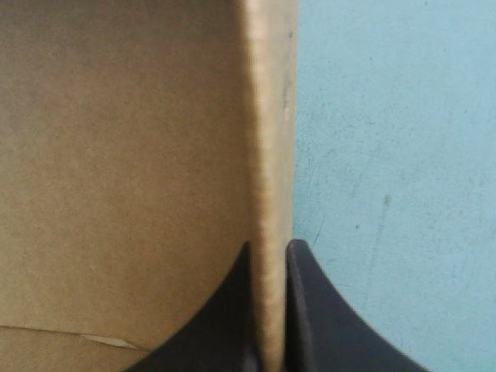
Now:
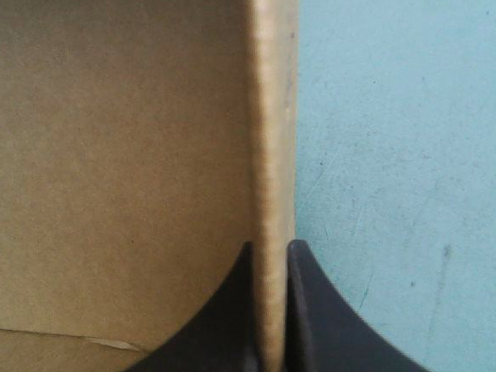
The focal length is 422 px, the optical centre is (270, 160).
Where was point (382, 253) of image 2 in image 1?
[333, 202]
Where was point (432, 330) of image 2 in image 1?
[373, 264]
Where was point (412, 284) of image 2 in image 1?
[357, 226]
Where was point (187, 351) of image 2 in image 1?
on the gripper
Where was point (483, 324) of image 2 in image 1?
[416, 259]
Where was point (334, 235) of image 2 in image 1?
[293, 188]
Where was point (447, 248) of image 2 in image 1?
[387, 197]
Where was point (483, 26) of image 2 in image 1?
[422, 13]
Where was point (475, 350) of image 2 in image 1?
[409, 280]
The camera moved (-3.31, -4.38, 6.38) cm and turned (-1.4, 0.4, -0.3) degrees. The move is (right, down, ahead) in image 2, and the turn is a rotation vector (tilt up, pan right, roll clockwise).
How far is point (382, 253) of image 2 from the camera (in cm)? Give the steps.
Match in image 1: (333, 202)
Lens distortion: small
Corrected for the turn = (333, 202) rotated by (1.4, -0.4, 0.3) degrees = (330, 192)
Shift in y = 192 − 253 = -61 px
Pixels from centre = 192 − 160 = 32 px
Depth = (focal length × move down − pixels from centre × move ahead) / shift = (422 × (-4.38) − 32 × 6.38) / (-61) = (-1848.36 − 204.16) / (-61) = -2052.52 / (-61) = 33.6 cm
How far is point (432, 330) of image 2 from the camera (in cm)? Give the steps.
Match in image 1: (373, 264)
Lens distortion: small
Corrected for the turn = (373, 264) rotated by (1.4, -0.4, 0.3) degrees = (369, 253)
Shift in y = 253 − 330 = -77 px
Pixels from centre = 253 − 160 = 93 px
Depth = (focal length × move down − pixels from centre × move ahead) / shift = (422 × (-4.38) − 93 × 6.38) / (-77) = (-1848.36 − 593.34) / (-77) = -2441.7 / (-77) = 31.7 cm
